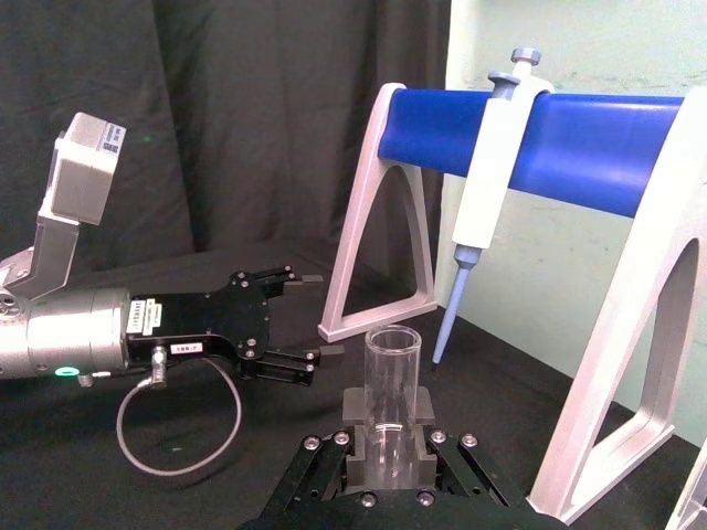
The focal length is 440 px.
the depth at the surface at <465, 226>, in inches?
12.2
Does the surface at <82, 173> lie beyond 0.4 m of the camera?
no
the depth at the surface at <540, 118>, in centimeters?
29.9
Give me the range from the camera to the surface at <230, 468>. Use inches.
13.2
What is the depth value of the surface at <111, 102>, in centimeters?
58.0
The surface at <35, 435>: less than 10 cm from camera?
no
